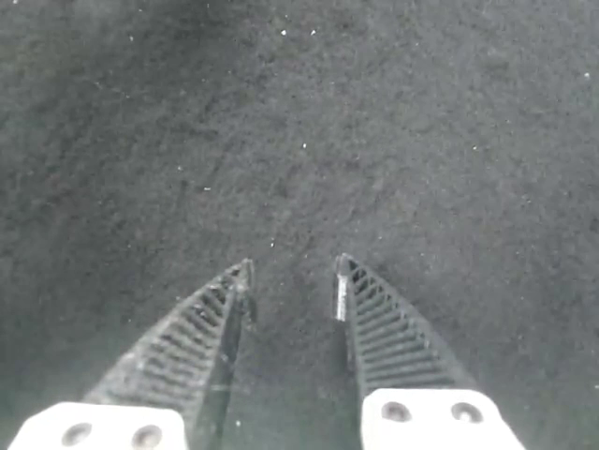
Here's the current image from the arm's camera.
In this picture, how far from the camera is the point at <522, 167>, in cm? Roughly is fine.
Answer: The point at <522, 167> sits about 16 cm away.
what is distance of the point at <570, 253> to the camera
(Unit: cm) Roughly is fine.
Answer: The point at <570, 253> sits about 16 cm away.
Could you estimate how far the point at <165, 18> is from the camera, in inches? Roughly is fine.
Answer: 6 in.
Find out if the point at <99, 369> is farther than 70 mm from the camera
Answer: Yes
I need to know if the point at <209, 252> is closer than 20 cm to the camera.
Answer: Yes
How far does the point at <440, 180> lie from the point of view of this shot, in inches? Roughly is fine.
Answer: Depth: 6 in.
